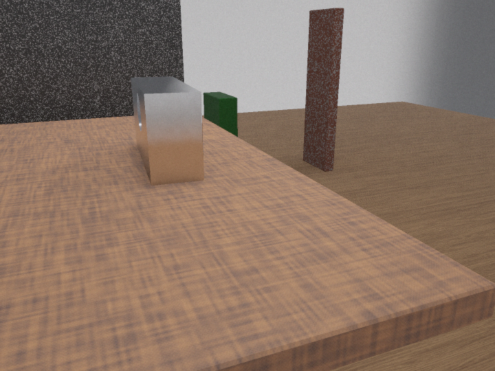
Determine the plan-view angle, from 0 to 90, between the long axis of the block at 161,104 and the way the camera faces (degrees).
18
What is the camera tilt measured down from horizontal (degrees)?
19
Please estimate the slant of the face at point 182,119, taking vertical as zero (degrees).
0
